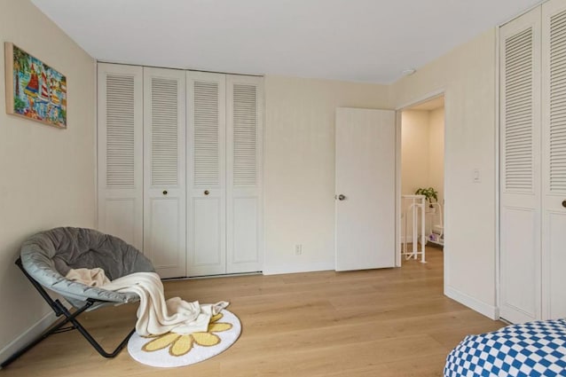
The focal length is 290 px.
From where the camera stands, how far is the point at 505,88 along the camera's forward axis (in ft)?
7.35

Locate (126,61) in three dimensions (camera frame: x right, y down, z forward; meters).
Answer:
(-1.59, -1.29, 2.99)

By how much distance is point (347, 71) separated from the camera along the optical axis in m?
3.27

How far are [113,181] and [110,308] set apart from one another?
49.4 inches

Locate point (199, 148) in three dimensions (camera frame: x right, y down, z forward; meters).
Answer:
(-0.93, -0.44, 3.26)

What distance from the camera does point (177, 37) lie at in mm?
2488

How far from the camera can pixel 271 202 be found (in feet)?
11.1

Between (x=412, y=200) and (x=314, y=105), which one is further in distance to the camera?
(x=412, y=200)

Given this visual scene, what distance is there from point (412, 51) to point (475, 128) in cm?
92

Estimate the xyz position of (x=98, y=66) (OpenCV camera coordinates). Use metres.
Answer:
(-1.86, -1.23, 2.97)

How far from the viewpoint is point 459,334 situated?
2.07m

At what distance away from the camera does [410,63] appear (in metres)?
3.03

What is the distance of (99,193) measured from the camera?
3010mm

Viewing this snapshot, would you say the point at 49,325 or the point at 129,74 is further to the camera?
the point at 129,74

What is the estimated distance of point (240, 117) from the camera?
3.37 meters

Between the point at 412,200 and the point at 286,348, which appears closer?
the point at 286,348

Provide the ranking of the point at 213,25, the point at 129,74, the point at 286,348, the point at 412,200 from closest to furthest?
1. the point at 286,348
2. the point at 213,25
3. the point at 129,74
4. the point at 412,200

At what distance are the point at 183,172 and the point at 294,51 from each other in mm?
1698

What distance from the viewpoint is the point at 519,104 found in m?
2.15

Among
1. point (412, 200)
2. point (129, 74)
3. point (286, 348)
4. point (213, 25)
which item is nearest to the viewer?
point (286, 348)

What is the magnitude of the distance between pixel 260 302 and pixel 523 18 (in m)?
3.01

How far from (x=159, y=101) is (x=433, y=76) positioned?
283cm

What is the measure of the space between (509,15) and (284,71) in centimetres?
199
